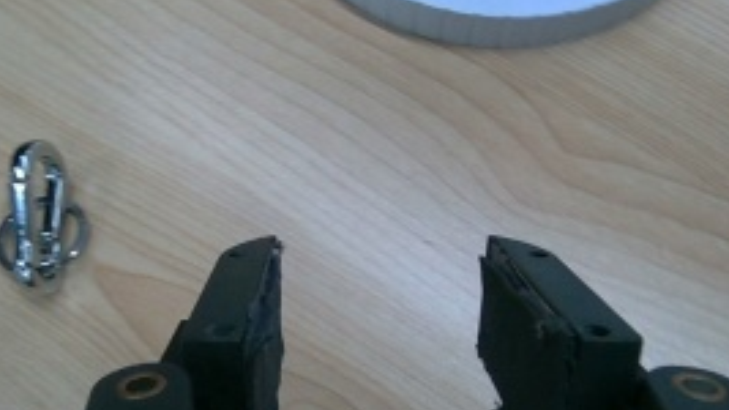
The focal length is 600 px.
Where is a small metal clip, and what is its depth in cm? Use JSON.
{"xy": [28, 230], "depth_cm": 18.4}
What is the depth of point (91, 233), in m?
0.197
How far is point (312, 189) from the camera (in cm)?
19.8
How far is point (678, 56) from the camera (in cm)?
20.7
